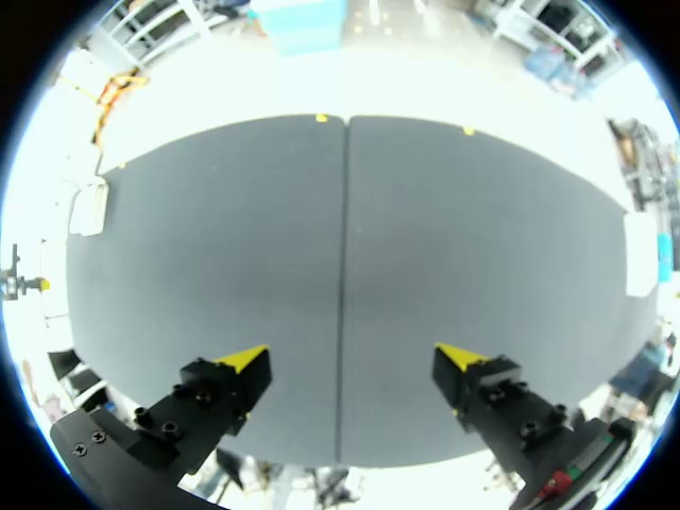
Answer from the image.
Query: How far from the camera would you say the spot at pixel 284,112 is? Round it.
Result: The camera sees the spot at pixel 284,112 at a depth of 13 inches.
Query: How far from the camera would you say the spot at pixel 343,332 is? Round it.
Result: The camera sees the spot at pixel 343,332 at a depth of 13 inches.
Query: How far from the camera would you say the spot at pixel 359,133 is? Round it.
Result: The camera sees the spot at pixel 359,133 at a depth of 13 inches.
